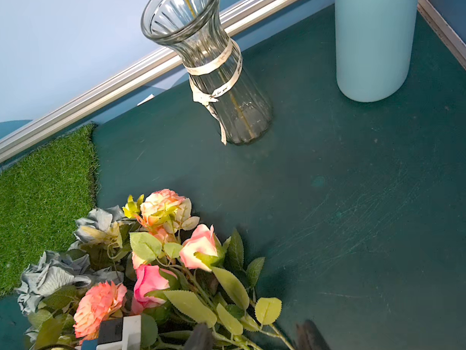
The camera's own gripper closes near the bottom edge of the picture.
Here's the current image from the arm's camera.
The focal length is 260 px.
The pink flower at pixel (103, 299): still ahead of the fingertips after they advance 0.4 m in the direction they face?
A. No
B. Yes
A
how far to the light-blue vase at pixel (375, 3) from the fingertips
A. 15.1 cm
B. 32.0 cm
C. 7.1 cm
B
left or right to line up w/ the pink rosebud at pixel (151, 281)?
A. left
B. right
A
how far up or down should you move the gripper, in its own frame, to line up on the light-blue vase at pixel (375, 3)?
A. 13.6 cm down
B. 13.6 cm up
B
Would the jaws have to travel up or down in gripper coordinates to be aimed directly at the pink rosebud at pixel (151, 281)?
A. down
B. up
A
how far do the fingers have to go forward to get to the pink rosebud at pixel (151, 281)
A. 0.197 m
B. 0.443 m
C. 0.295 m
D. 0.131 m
A
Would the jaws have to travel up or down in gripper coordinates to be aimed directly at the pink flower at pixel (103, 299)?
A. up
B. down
B
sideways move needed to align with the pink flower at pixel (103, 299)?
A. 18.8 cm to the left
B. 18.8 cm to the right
A
